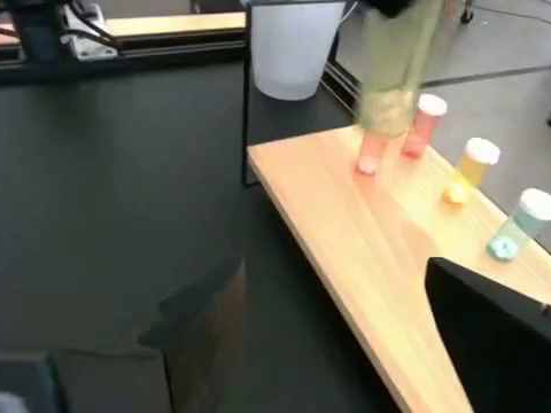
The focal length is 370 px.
the yellow bottle at pixel x=482, y=153 aperture needed (inches) ... 1.0
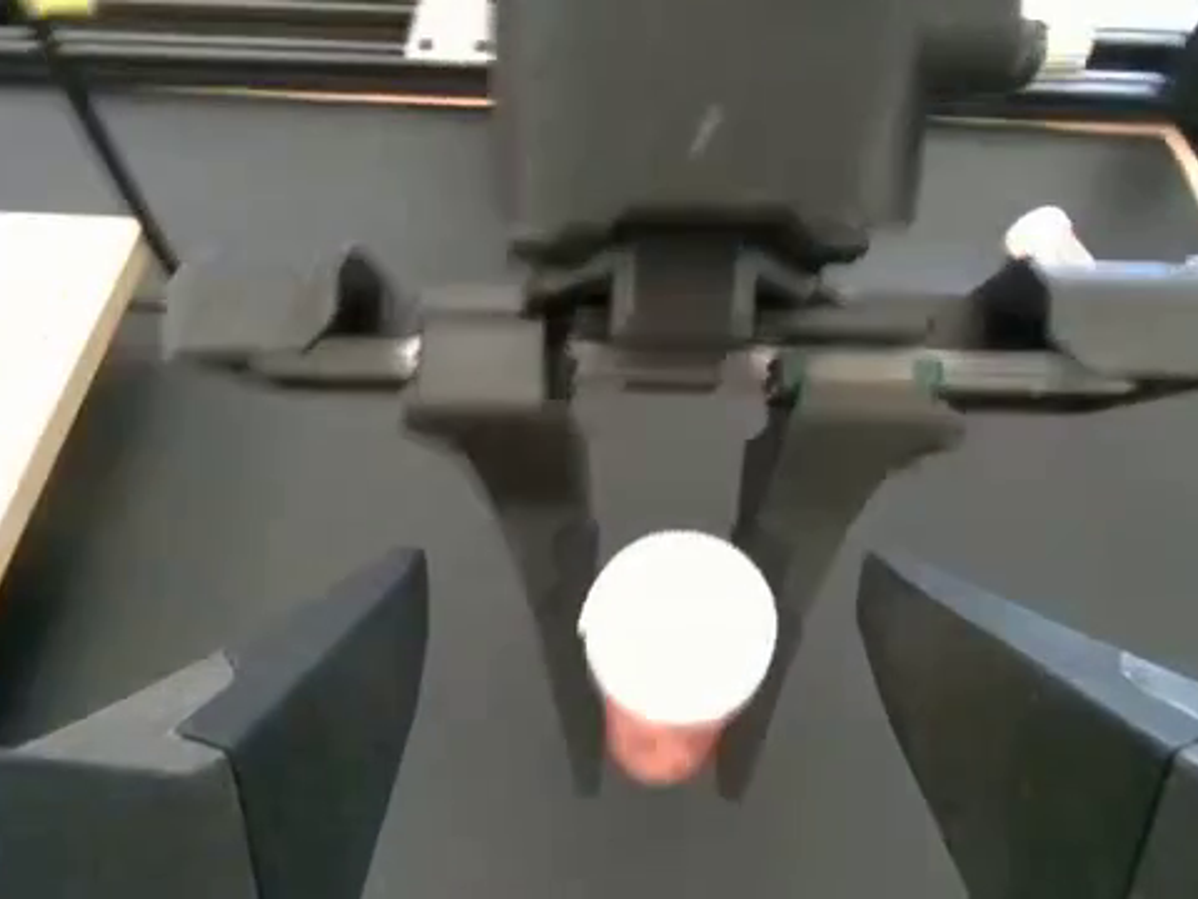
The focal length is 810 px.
the white cap at pixel x=680, y=610 aperture needed (inches) ... 1.1
